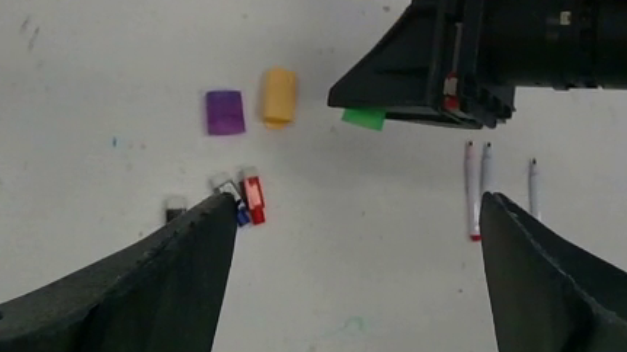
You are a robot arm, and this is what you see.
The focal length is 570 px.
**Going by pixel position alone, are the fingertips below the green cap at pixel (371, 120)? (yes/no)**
Yes.

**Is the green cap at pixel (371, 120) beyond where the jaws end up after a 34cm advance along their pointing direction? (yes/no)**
No.

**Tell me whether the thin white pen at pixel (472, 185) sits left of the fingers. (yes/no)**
No.

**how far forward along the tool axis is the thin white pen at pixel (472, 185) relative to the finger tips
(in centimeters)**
20.4

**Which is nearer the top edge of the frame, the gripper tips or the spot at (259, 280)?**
The gripper tips.

